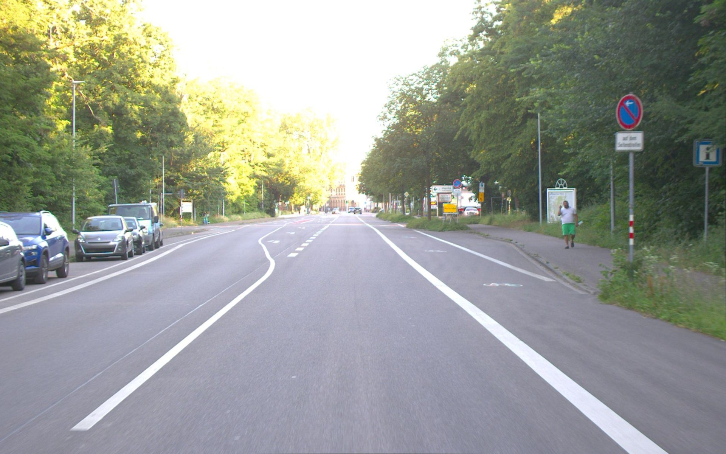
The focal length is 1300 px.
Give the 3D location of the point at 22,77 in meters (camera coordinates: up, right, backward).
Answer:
(5.29, -12.46, -47.69)

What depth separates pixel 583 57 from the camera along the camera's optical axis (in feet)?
122

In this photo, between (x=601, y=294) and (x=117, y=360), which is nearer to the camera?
(x=117, y=360)

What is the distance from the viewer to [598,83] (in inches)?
1626

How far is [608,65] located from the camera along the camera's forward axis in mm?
37125

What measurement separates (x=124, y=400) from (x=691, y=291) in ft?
32.4

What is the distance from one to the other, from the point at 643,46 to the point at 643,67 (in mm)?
577

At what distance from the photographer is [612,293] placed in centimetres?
2244

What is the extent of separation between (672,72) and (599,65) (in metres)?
3.49

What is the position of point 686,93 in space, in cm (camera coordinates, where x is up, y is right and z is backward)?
(340, 862, -3431)

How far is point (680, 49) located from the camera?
3403 cm

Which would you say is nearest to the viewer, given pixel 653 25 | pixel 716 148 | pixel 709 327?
pixel 709 327

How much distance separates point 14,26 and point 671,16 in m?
23.7

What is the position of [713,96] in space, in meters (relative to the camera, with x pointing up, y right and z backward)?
(3.16, 8.94, -32.82)

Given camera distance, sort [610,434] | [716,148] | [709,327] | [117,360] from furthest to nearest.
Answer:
[716,148]
[709,327]
[117,360]
[610,434]

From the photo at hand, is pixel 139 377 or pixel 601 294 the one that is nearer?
pixel 139 377

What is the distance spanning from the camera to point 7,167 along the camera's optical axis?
53.6m

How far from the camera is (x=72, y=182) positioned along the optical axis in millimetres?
67636

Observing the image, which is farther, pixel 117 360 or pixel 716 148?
pixel 716 148

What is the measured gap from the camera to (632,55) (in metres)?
33.7

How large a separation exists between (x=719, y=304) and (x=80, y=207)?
59473mm

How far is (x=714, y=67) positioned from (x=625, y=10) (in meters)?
4.55

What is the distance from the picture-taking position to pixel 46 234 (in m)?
29.1
